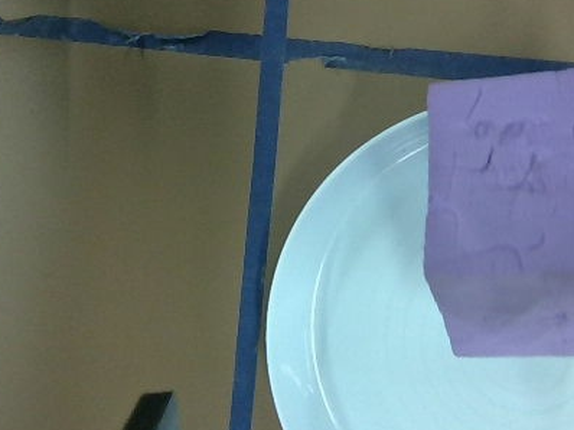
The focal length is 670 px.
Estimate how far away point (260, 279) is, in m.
0.27
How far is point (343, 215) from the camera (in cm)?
25.0
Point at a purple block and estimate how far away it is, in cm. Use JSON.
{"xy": [553, 253], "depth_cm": 16.4}
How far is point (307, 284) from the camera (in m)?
0.26
